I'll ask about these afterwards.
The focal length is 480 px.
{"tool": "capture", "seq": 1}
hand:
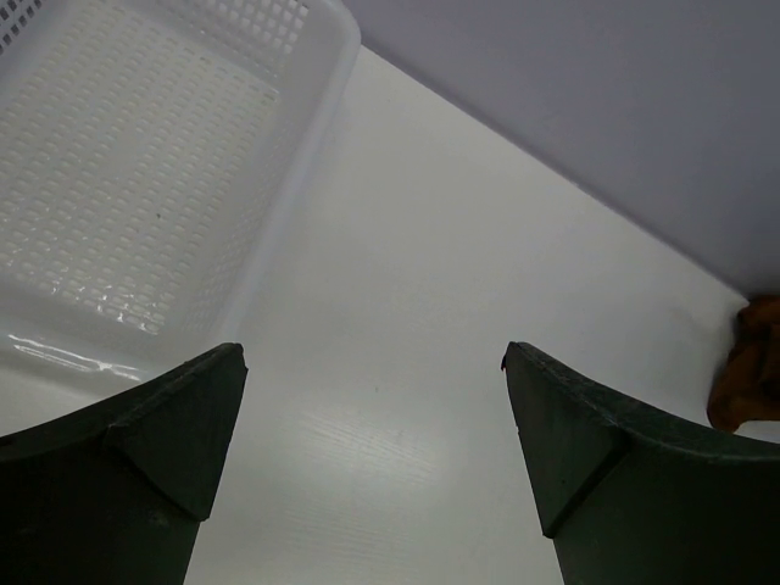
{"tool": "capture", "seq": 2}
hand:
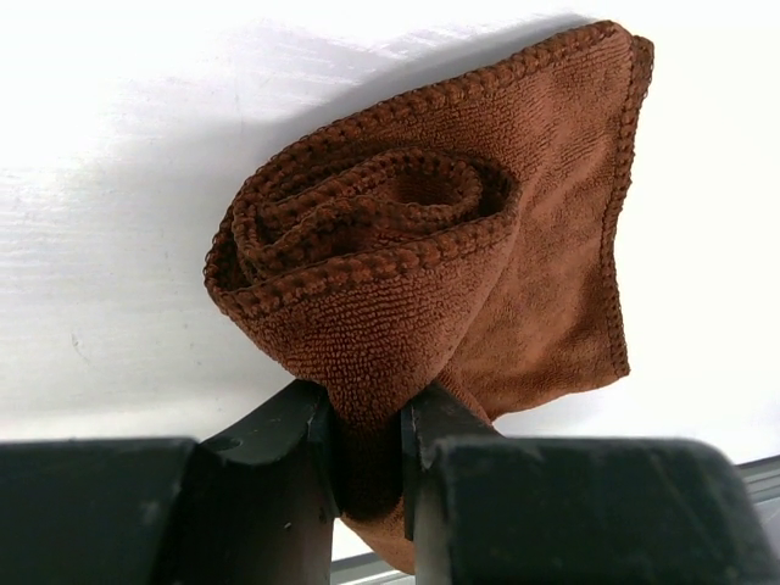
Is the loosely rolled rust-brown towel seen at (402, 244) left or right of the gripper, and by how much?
Right: 8 mm.

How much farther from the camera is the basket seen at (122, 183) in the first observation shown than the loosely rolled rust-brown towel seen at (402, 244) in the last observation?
298 mm.

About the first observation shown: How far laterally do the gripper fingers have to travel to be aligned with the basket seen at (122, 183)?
Left: 218 mm.

